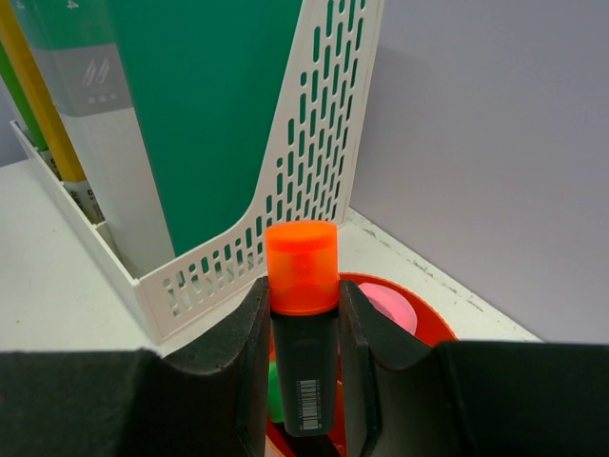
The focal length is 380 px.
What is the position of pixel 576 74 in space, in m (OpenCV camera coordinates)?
(0.184, -0.108, 0.255)

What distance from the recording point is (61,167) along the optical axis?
338 mm

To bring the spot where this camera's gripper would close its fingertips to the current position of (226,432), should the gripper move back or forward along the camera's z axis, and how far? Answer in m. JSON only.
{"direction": "back", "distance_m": 0.088}

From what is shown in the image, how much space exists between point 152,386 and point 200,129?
273 millimetres

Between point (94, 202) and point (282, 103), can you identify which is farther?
point (94, 202)

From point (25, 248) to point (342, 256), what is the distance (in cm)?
35.6

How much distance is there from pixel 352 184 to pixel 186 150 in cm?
20.2

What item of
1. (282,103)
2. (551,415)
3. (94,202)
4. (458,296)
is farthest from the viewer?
(458,296)

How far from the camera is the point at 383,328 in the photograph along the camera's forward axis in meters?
0.093

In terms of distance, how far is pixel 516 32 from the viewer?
271mm

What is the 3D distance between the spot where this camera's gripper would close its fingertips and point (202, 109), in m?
0.188

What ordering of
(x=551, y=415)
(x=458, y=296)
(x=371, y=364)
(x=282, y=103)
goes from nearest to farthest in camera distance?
(x=551, y=415), (x=371, y=364), (x=282, y=103), (x=458, y=296)

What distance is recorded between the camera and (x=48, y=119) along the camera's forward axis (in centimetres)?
31.0

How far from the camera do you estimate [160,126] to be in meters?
0.272

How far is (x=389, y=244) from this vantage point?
45.4cm

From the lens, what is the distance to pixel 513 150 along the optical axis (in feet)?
1.015

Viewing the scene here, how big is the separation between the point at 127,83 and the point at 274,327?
201mm

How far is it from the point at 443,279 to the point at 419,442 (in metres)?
0.397

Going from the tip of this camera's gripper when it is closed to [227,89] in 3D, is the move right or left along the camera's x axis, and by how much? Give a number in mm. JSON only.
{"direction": "left", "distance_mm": 58}

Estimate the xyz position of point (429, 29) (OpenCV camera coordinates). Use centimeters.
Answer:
(10.3, -17.2, 31.6)

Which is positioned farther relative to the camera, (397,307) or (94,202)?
(94,202)

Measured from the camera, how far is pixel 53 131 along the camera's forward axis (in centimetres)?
31.5

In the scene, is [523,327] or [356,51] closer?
[356,51]

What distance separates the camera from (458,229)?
386mm

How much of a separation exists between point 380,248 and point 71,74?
340 millimetres

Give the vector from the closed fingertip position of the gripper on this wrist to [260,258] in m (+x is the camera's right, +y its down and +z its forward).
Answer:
(-0.049, 0.005, 0.242)

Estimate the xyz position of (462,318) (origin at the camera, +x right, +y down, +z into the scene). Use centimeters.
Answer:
(15.8, 9.0, 38.3)
